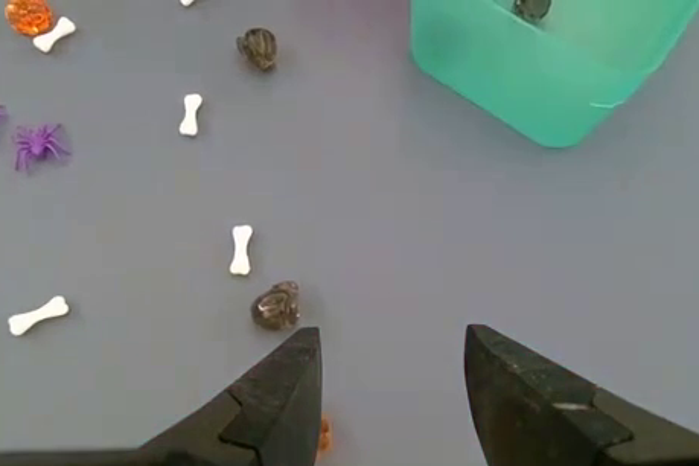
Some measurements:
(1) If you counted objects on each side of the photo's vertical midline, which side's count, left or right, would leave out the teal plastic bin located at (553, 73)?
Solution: Left
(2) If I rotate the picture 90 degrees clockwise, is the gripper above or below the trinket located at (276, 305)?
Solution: Below
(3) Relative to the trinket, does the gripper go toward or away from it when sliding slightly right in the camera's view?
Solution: Away from
